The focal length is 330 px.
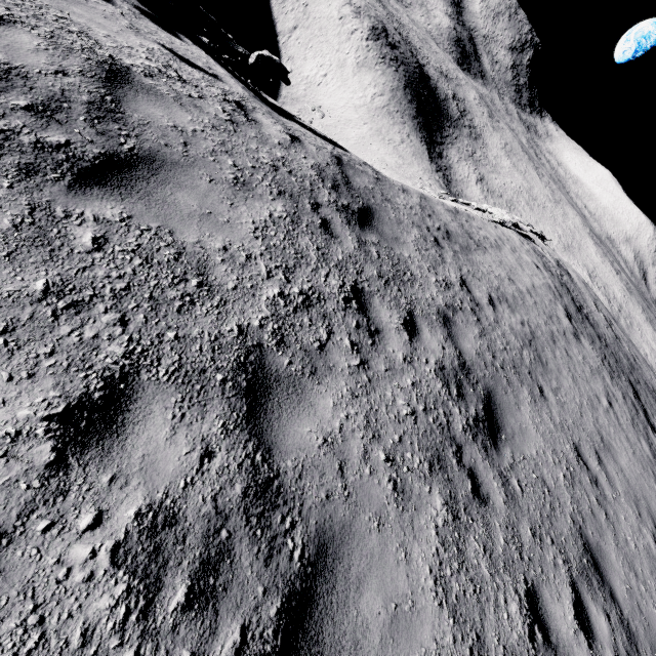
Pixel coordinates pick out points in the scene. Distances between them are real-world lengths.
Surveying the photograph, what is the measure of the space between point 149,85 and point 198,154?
113cm

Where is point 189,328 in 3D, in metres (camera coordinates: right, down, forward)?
(-1.18, 0.00, 2.78)

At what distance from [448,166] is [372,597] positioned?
8254cm

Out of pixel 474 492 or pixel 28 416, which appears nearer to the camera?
pixel 28 416

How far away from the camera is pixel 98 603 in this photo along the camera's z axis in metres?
1.69

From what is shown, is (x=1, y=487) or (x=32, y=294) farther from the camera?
(x=32, y=294)

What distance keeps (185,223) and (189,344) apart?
140 cm

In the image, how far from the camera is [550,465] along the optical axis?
5574 mm

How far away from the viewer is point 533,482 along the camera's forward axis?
16.3ft

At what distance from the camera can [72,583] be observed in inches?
65.8

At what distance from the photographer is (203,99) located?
192 inches

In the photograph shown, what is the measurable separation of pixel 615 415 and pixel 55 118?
13762 millimetres

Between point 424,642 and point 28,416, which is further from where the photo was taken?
point 424,642

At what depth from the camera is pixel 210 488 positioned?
7.45 feet

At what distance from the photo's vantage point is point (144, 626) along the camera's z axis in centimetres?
175

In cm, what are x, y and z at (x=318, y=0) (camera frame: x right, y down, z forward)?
(-184, -6172, 6181)

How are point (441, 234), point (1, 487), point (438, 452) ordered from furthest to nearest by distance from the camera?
1. point (441, 234)
2. point (438, 452)
3. point (1, 487)

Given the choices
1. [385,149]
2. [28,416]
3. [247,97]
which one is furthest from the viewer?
[385,149]

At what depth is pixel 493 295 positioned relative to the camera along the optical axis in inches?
332

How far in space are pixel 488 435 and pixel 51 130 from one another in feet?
20.4

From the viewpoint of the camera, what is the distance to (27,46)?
3264 millimetres

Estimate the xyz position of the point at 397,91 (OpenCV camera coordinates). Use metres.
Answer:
(13.79, -47.09, 65.38)

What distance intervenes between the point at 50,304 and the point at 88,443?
3.28 feet
